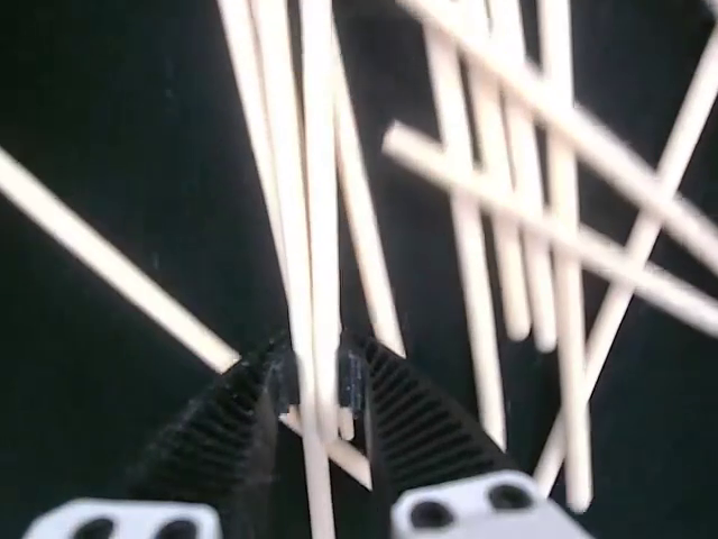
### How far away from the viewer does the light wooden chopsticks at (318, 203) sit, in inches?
4.3in.

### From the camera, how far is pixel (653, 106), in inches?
4.4in.

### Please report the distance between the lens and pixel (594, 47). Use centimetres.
10.3cm.

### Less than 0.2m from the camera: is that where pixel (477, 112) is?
Yep.

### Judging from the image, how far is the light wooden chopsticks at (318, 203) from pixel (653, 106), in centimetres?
7.6cm.

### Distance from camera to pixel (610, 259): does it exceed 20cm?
Nope.

